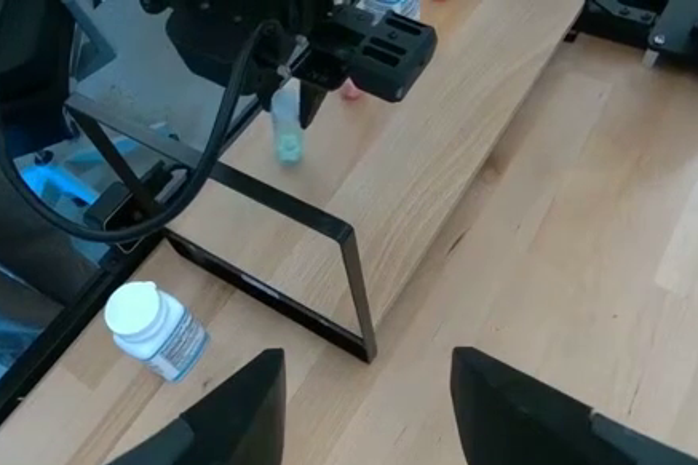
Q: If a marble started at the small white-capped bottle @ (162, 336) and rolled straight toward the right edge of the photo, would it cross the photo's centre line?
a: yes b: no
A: a: yes
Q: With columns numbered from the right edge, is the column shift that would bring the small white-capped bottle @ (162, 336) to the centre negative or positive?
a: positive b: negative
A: b: negative
